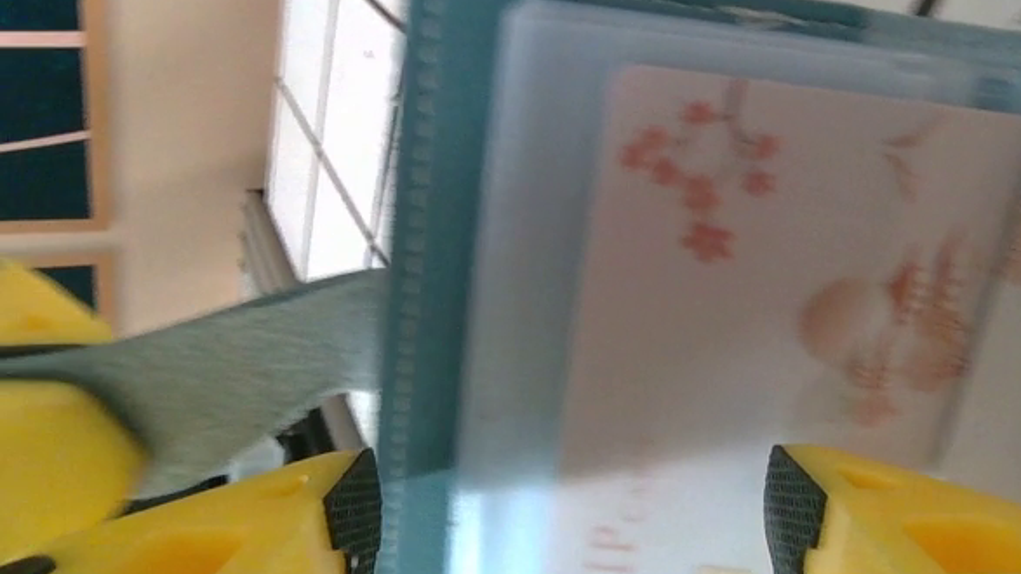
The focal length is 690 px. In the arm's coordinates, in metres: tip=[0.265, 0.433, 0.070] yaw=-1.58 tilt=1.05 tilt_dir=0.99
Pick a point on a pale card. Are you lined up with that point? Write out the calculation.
Pale card: pixel (783, 329)
Going straight down, the gripper lands at: (573, 484)
Error right in the image: about 0.017 m
Error up in the image: about 0.021 m
Image right, in the arm's axes = (cos(yaw), sin(yaw)) = (cos(-1.58), sin(-1.58)) = (-0.009, -1.000)
Image up, in the arm's axes = (-sin(yaw), cos(yaw)) = (1.000, -0.009)
Move = error right * image right + error up * image up = 0.017 * (-0.009, -1.000) + 0.021 * (1.000, -0.009) = (0.021, -0.017) m
New position = tip + move = (0.265, 0.433) + (0.021, -0.017) = (0.286, 0.416) m
Length of the move = sqrt(0.021^2 + (-0.017)^2) = 0.027 m
Lined up (within 0.02 m)? 0.027 >= 0.02, so no
